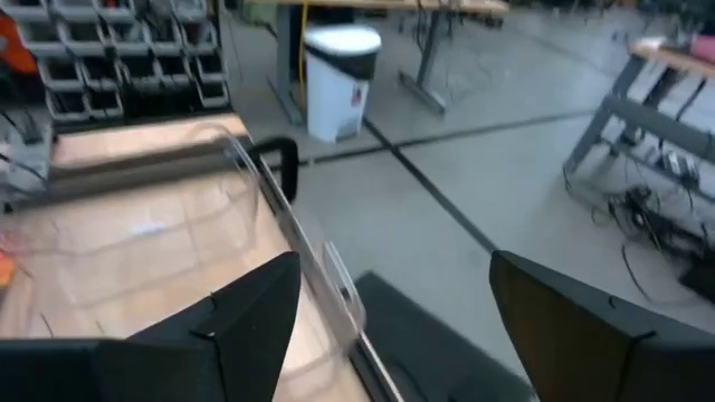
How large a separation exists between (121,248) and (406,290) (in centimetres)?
112.4

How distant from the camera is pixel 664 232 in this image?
184.4 cm

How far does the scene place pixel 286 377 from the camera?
0.366 meters

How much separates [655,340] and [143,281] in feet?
1.594

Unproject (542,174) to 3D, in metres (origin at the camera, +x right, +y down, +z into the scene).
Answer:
(1.126, -0.164, 2.207)

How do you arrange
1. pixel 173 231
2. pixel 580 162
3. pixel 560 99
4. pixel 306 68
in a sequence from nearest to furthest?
pixel 173 231
pixel 306 68
pixel 580 162
pixel 560 99

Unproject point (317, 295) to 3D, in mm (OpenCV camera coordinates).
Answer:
(-51, 115, 439)

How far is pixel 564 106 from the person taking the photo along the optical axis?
120.94 inches

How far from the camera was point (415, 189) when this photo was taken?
6.387 feet

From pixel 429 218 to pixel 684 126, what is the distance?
1.327 metres

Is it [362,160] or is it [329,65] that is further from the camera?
[362,160]

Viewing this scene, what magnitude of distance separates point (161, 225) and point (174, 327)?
0.499m

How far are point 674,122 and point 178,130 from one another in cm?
222.5

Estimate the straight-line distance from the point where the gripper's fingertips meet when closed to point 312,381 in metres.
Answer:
0.312

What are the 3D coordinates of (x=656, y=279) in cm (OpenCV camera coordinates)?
(136.1, 36.0, 163.3)

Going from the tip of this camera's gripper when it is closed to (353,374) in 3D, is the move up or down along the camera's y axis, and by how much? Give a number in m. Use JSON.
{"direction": "down", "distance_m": 0.164}

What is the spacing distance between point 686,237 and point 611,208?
34.4 centimetres

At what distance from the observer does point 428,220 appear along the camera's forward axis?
1.765 meters

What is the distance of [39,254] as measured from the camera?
43.7cm

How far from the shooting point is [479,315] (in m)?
1.376

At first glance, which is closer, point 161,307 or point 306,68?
point 161,307

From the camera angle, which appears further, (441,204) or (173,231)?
(441,204)

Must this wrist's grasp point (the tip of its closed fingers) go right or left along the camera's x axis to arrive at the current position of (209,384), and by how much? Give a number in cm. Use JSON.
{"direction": "left", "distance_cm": 3.4}

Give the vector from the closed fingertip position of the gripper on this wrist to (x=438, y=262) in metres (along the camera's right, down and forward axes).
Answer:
(0.330, 0.247, 1.445)

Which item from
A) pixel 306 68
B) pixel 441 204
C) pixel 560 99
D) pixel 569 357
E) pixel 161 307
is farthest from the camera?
pixel 560 99

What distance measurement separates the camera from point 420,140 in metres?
2.357

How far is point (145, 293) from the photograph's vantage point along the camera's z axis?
16.43 inches
